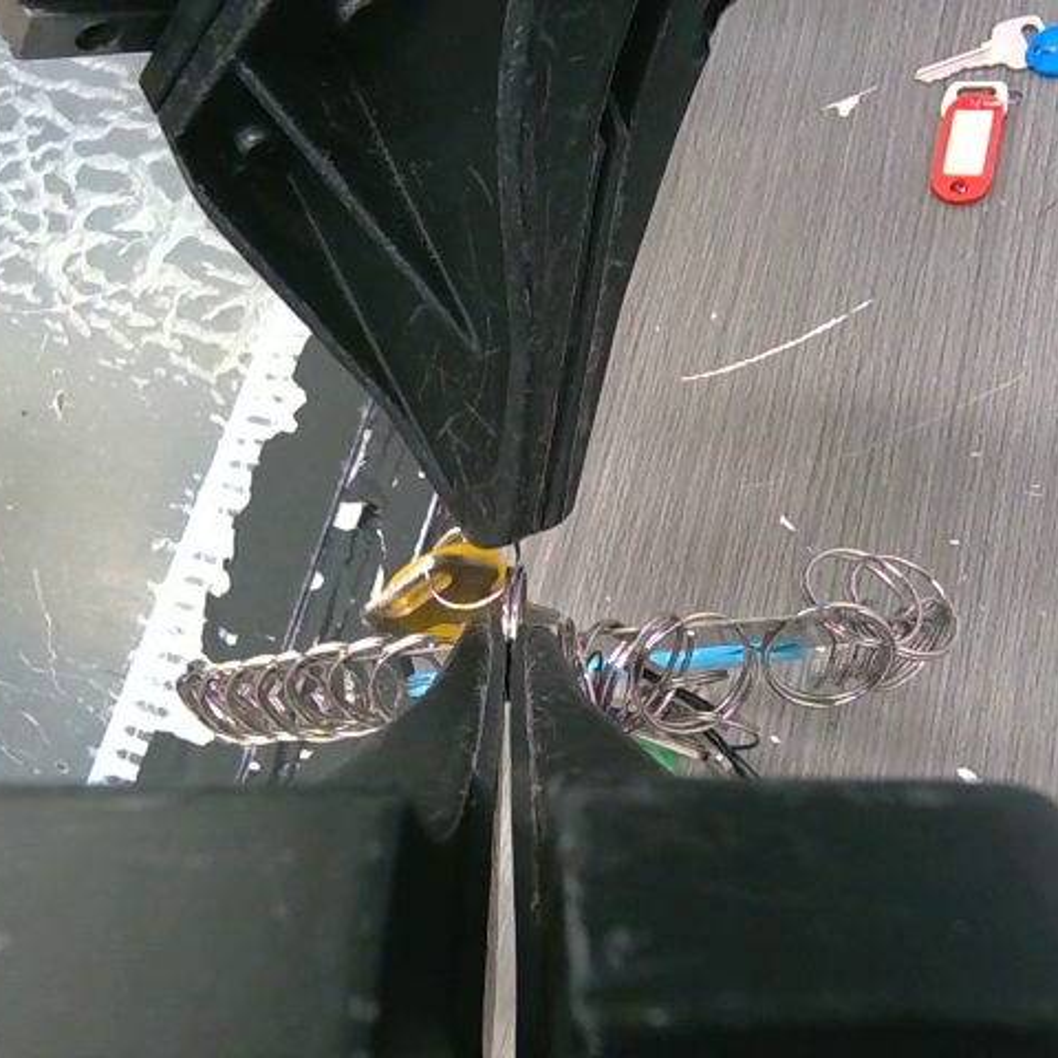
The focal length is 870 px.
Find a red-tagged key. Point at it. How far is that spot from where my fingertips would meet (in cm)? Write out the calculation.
Where the fingertips would meet: pixel (508, 642), depth ≈ 14.9 cm
Red-tagged key: pixel (977, 104), depth ≈ 34.8 cm
Forward = object depth − fingertip depth = 34.8 − 14.9 = 19.9 cm
Right of the fingertips ≈ 18.7 cm
Down from the fingertips ≈ -19.4 cm
Total distance = √(forward² + right² + down²) = √(19.9² + 18.7² + (-19.4)²) = 33.5 cm
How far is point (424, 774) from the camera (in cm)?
8.3
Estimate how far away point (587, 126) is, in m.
0.104
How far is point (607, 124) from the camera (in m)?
0.109
